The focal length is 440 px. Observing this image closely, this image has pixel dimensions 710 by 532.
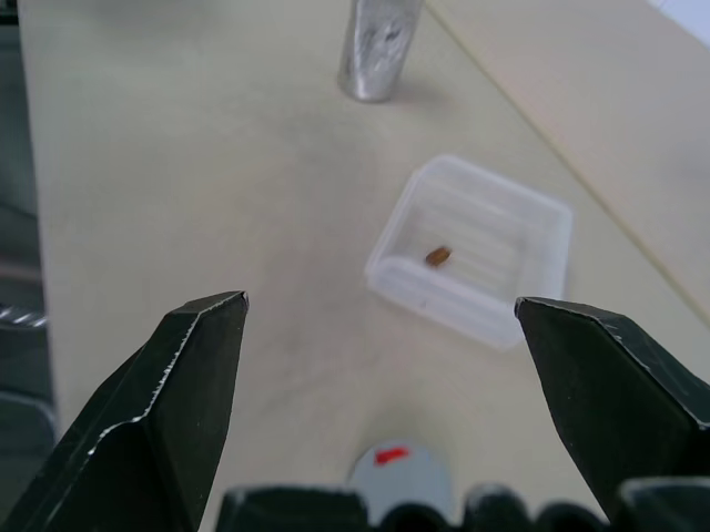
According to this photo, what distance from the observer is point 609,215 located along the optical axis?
1.244 ft

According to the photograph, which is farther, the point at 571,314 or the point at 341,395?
the point at 341,395

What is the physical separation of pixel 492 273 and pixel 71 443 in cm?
28.6

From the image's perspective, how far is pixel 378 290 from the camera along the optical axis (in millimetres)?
279

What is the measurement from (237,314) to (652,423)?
0.259 ft

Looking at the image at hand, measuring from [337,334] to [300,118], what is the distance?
19.9 centimetres

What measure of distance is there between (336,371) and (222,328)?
0.17 meters

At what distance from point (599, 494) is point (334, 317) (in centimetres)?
20.0

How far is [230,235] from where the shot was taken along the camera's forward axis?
0.930 feet

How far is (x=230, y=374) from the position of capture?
9.2 centimetres

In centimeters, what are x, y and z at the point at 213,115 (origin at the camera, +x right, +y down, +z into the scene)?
(-10.5, -11.7, 34.6)

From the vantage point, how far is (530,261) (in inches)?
12.58

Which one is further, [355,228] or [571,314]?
[355,228]

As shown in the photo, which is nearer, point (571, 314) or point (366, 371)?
point (571, 314)

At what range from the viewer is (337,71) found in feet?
1.33

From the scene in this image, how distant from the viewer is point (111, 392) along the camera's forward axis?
0.202ft

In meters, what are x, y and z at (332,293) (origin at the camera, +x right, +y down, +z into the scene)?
(-0.009, 0.019, 0.276)

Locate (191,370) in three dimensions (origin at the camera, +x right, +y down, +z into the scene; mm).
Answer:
(-25, 17, 69)

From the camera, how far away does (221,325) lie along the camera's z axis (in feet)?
0.28

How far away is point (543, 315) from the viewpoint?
0.300 ft

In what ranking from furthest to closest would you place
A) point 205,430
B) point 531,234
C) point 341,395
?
point 531,234, point 341,395, point 205,430

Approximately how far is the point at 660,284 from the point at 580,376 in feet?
1.09

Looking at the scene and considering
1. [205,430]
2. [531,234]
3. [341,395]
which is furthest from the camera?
[531,234]
